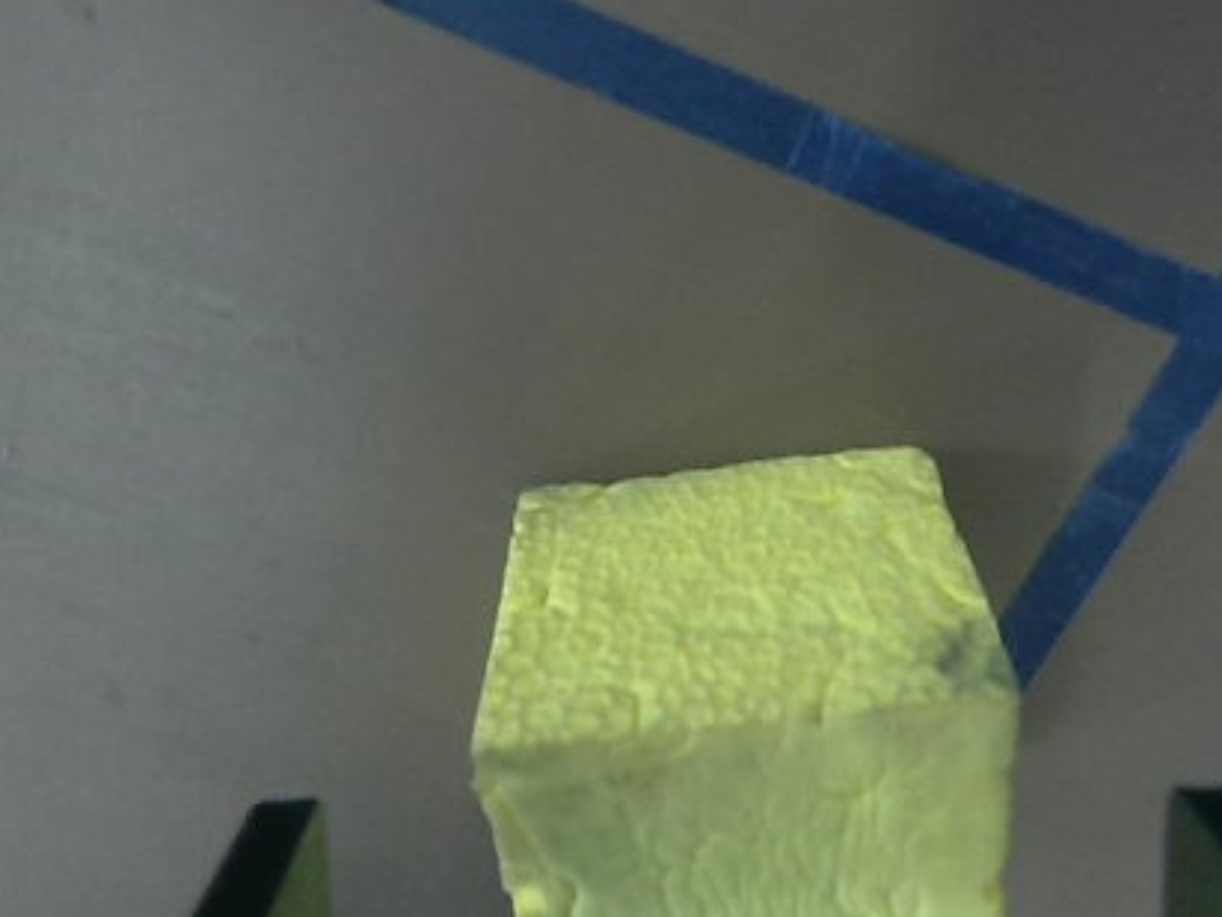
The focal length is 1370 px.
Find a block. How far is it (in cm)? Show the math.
Pixel: (740, 761)
Opposite edges: (476, 744), (1015, 744)
Span in pixels = 1015 − 476 = 539 px
Physical span ≈ 5.8 cm
Depth = focal length × physical span ÷ span in pixels = 1370 × 5.8 ÷ 539 = 14.7 cm
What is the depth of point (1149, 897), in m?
0.231
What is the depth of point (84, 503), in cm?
20.1
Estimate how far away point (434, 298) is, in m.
0.189
